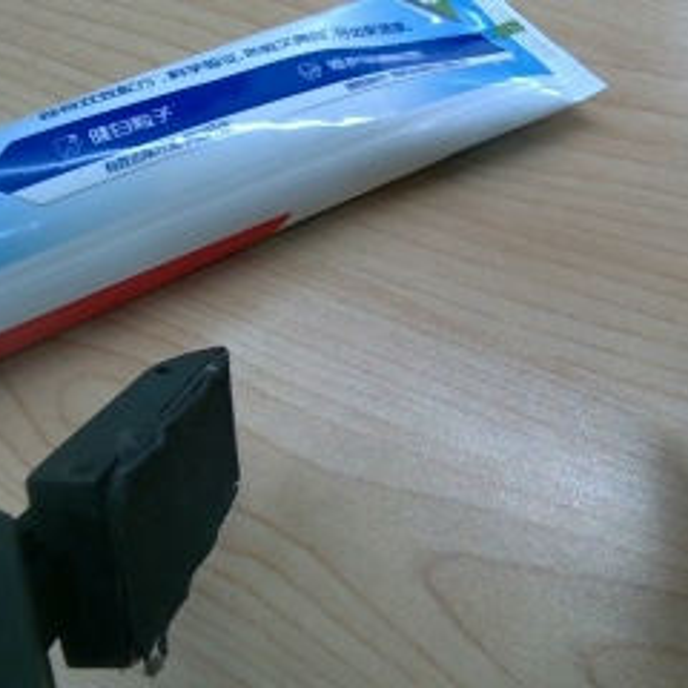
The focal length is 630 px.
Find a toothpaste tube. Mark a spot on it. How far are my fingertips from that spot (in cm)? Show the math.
Where the fingertips would meet: at (472, 379), depth ≈ 11.2 cm
Toothpaste tube: at (173, 159), depth ≈ 11.4 cm
Ahead = object depth − fingertip depth = 11.4 − 11.2 = 0.2 cm
Right of the fingertips ≈ -5.5 cm
Down from the fingertips ≈ -4.0 cm
Distance = √(ahead² + right² + down²) = √(0.2² + (-5.5)² + (-4.0)²) = 6.8 cm
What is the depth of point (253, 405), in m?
0.121
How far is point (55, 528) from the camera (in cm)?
6.0
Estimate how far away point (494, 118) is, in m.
0.136
